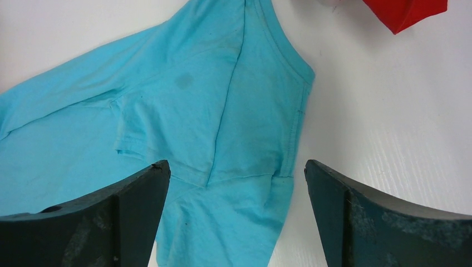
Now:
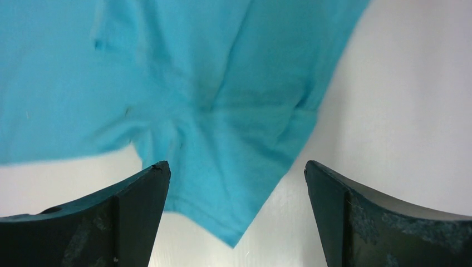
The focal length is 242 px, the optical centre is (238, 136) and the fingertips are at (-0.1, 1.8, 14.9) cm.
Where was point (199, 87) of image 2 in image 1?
[195, 173]
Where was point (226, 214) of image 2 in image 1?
out of view
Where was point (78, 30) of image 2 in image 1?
[106, 144]
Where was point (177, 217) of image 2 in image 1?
out of view
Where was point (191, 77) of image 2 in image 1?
[188, 165]
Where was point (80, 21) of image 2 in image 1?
[107, 137]
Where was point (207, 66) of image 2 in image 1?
[200, 155]
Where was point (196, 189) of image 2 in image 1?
[204, 263]
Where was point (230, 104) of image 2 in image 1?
[221, 182]
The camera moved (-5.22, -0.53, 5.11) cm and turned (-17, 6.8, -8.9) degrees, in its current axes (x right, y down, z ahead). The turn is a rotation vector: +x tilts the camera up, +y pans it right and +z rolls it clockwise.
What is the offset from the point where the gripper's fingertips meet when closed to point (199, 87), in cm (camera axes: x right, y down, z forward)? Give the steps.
Same point in image 1: (195, 173)
Lens distortion: small
Corrected for the turn = (195, 173) rotated by (17, -6.8, 8.9) degrees = (165, 91)
Shift in x = 165 - 199 = -34 px
Pixels from centre = 165 - 238 = -73 px
Depth = (focal length * move right - pixels from centre * move ahead) / shift = (242 * (-5.22) - (-73) * 5.11) / (-34) = (-1263.24 - (-373.03)) / (-34) = -890.21 / (-34) = 26.2 cm
Right of the camera = (x - centre x) * depth / focal length = (199 - 238) * 26.2 / 242 = -4.2 cm
Down from the camera = (y - centre y) * depth / focal length = (87 - 136) * 26.2 / 242 = -5.3 cm
Offset = (right, down, depth) - fingertips = (-4.2, -5.3, 26.2) - (-0.1, 1.8, 14.9) = (-4.1, -7.1, 11.3) cm
Would the fingertips close on that exact spot? no
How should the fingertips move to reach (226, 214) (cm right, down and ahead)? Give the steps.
Same point in image 1: out of view, so can't triangulate
Depth ~ 28.1 cm
Right of the camera ~ -1.3 cm
Down from the camera ~ 9.2 cm
Offset = (right, down, depth) - fingertips = (-1.3, 9.2, 28.1) - (-0.1, 1.8, 14.9) = (-1.2, 7.4, 13.2) cm
Would the fingertips close on that exact spot? no
